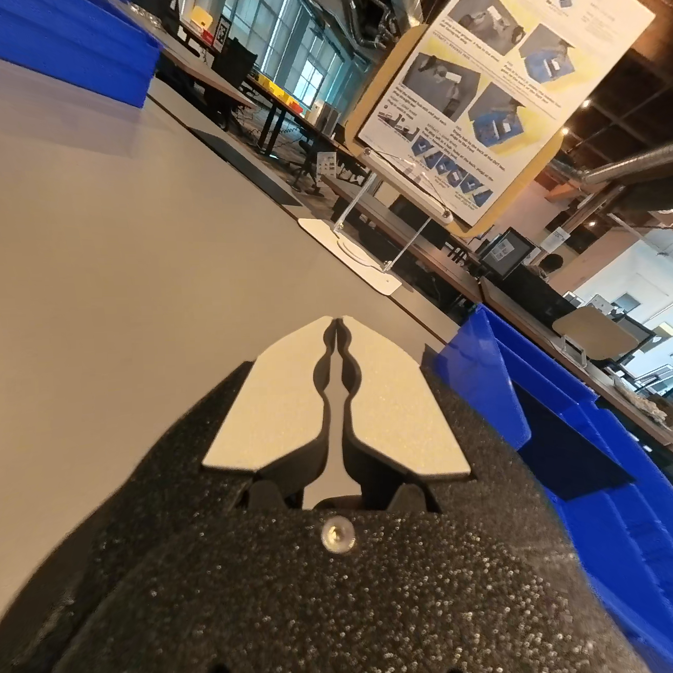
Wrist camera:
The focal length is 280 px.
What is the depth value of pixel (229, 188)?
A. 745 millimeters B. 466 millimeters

B

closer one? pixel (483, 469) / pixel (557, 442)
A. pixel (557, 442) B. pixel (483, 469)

B

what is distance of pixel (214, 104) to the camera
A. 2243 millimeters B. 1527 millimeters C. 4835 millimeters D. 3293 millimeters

A

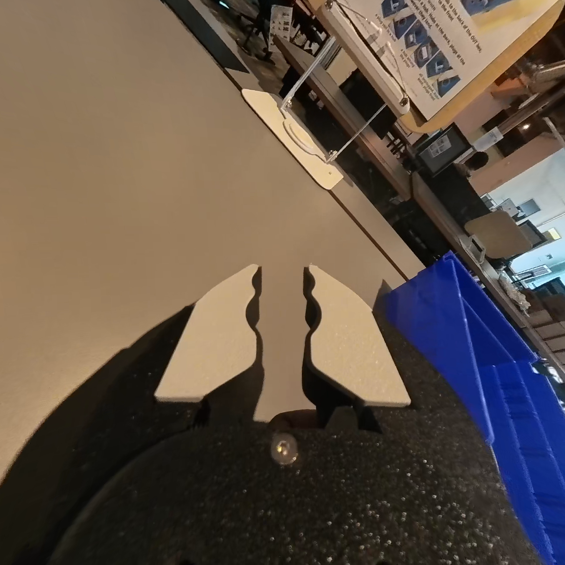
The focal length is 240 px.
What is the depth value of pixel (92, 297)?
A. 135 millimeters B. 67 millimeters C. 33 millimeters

A

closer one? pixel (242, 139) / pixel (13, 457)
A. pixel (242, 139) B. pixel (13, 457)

B

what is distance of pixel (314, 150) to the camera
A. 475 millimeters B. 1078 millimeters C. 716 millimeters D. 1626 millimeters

A

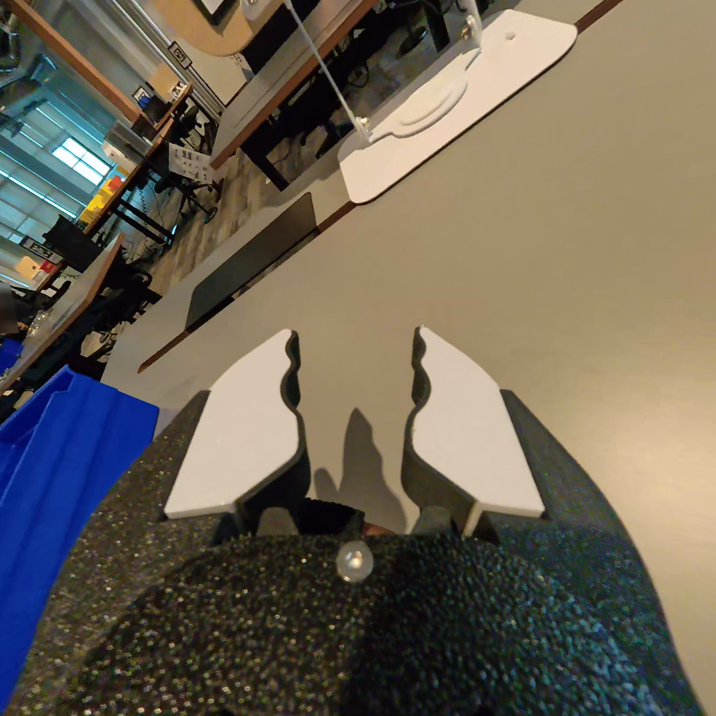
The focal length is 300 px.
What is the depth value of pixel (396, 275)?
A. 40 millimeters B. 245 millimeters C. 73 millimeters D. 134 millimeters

B

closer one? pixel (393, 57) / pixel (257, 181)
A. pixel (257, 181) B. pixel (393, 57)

B

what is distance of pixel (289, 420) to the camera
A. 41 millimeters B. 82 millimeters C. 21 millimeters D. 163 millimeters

B

